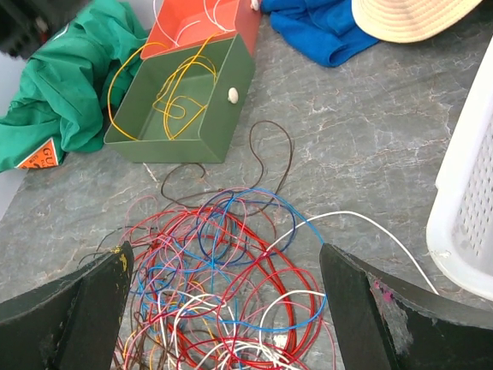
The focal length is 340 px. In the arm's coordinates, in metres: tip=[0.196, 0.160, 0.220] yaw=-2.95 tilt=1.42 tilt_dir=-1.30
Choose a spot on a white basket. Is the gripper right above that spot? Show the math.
White basket: pixel (466, 224)
Spot straight below the gripper: (331, 330)
Offset right in the image: about 0.120 m
Offset up in the image: about 0.050 m
Image right, in the arm's axes = (cos(yaw), sin(yaw)) = (cos(-2.95), sin(-2.95)) = (-0.982, -0.190)
Image up, in the arm's axes = (-sin(yaw), cos(yaw)) = (0.190, -0.982)
Move = offset right * image right + offset up * image up = 0.120 * (-0.982, -0.190) + 0.050 * (0.190, -0.982) = (-0.108, -0.072) m
New position = tip + move = (0.196, 0.160) + (-0.108, -0.072) = (0.088, 0.088) m
Length of the move = sqrt((-0.108)^2 + (-0.072)^2) = 0.130 m
Lined up (within 0.02 m)? 0.130 >= 0.02, so no
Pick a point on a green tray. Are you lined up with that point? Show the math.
Green tray: pixel (204, 143)
Spot straight below the gripper: (331, 330)
Offset right in the image: about -0.112 m
Offset up in the image: about 0.230 m
Image right, in the arm's axes = (cos(yaw), sin(yaw)) = (cos(-2.95), sin(-2.95)) = (-0.982, -0.190)
Image up, in the arm's axes = (-sin(yaw), cos(yaw)) = (0.190, -0.982)
Move = offset right * image right + offset up * image up = -0.112 * (-0.982, -0.190) + 0.230 * (0.190, -0.982) = (0.154, -0.205) m
New position = tip + move = (0.196, 0.160) + (0.154, -0.205) = (0.350, -0.045) m
Length of the move = sqrt(0.154^2 + (-0.205)^2) = 0.256 m
Lined up (within 0.02 m)? 0.256 >= 0.02, so no
